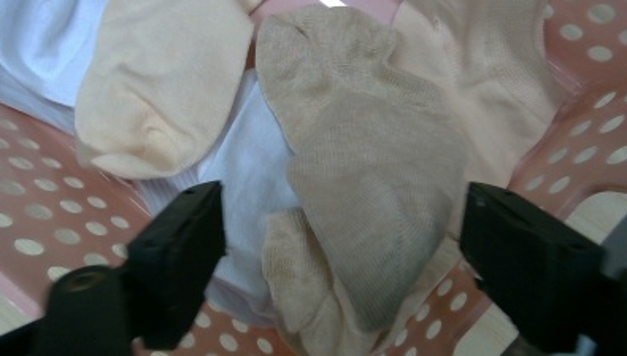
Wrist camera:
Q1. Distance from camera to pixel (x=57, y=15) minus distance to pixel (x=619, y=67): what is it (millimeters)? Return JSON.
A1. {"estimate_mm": 31}

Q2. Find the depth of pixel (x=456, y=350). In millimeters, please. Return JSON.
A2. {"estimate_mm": 126}

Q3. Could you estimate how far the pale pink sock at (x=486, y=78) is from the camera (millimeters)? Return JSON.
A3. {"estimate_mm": 162}

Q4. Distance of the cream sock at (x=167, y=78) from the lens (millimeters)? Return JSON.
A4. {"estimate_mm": 159}

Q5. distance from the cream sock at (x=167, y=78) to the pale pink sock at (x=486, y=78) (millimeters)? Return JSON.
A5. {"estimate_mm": 149}

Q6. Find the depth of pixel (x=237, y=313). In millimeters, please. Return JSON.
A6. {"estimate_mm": 160}

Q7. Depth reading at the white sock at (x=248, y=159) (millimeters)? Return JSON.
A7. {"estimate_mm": 158}

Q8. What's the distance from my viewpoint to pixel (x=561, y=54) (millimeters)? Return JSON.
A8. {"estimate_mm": 159}

